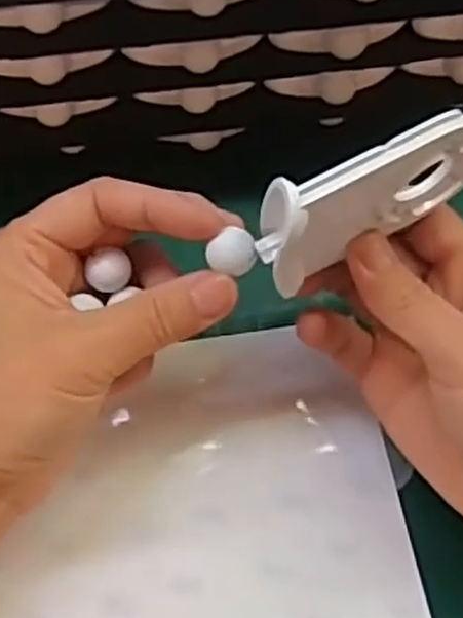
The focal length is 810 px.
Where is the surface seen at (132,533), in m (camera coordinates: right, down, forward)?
(-0.037, 0.084, 0.304)

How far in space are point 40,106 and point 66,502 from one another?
0.528ft

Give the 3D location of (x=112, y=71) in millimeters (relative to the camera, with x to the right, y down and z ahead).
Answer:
(-49, -96, 329)

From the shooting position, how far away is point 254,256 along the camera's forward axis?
26.5 centimetres

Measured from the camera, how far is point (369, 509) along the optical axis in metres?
0.315

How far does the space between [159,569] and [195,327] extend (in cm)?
9.6

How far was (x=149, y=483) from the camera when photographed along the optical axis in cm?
31.4

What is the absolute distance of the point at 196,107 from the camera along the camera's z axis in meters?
0.342

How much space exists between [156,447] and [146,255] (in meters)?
0.079

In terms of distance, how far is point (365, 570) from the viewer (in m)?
0.305

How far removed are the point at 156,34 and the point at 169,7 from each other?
0.44 inches

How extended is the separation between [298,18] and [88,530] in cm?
21.0

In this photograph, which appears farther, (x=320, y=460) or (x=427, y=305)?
(x=320, y=460)

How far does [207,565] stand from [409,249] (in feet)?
0.452

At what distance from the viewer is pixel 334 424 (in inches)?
13.00

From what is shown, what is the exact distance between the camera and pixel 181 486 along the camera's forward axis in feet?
1.029

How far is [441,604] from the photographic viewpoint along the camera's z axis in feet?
0.993

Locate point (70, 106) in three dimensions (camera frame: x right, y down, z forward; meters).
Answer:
(-0.068, -0.085, 0.339)

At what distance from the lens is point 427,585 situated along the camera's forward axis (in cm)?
30.6
